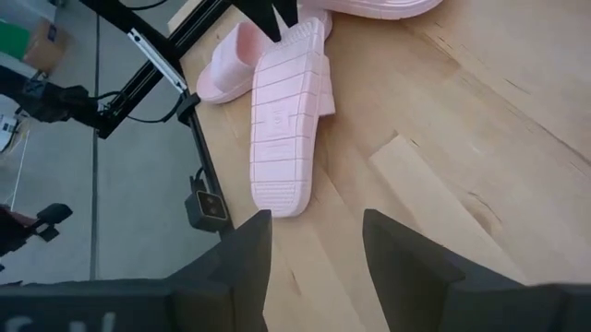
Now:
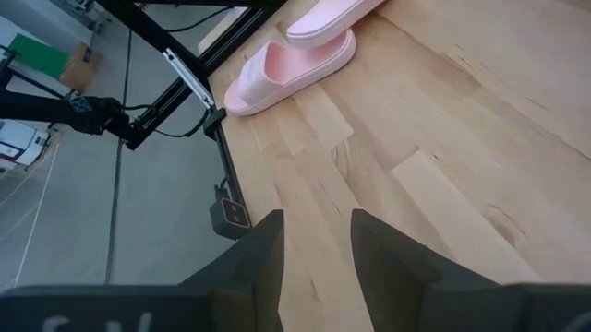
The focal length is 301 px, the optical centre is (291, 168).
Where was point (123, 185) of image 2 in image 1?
[102, 172]
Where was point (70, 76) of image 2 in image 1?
[35, 56]
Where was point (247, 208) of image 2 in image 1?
[224, 198]
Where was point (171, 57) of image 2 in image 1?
[137, 39]
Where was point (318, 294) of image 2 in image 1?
[298, 285]
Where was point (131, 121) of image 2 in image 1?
[100, 108]
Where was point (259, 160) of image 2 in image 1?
[235, 147]
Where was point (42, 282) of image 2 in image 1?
[25, 274]
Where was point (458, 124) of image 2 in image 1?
[437, 108]
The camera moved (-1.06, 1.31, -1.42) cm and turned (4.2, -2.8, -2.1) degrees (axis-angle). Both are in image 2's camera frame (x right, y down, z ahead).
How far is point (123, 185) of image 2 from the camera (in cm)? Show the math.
Match in image 1: (102, 172)
Lens distortion: small
With the camera's turn undone = (102, 172) rotated by (-4.2, 2.8, 2.1) degrees = (121, 187)
Parallax in x = 121 - 123 = -2 px, too small to triangulate
Depth ~ 269.1 cm
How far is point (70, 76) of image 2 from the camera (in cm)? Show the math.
Match in image 1: (35, 56)
Lens distortion: small
With the camera's turn undone = (35, 56) rotated by (-4.2, 2.8, 2.1) degrees = (69, 76)
Parallax in x = 69 - 70 = -1 px, too small to triangulate
Depth ~ 487.6 cm
